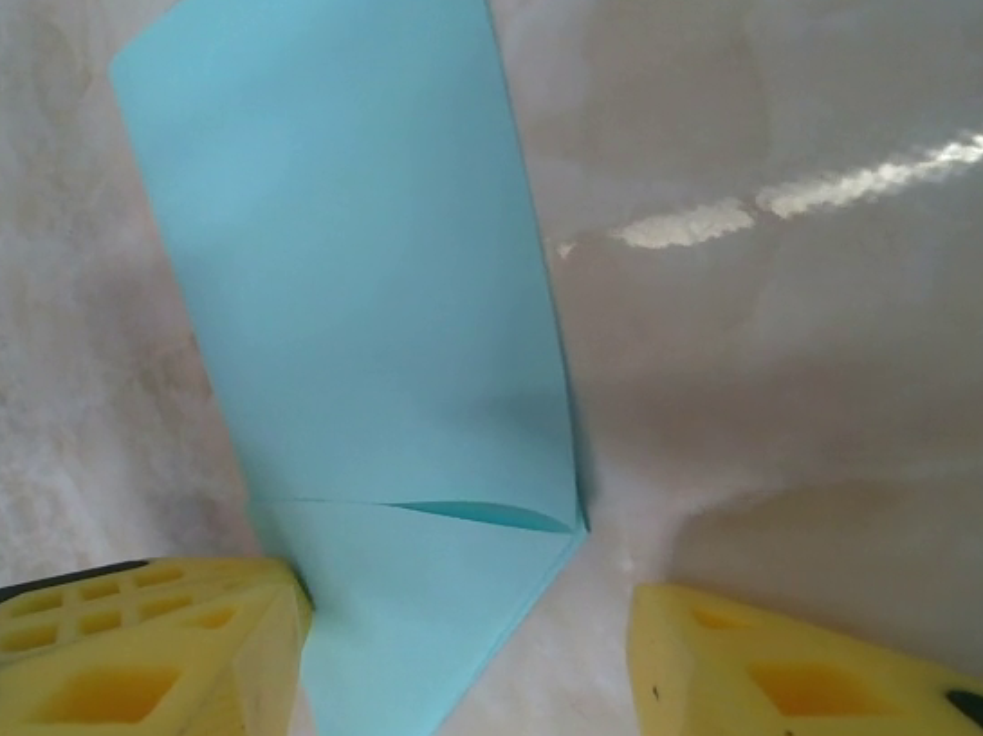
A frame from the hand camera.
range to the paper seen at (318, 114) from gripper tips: 8.1 cm.
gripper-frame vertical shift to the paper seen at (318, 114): Up by 5.7 cm.
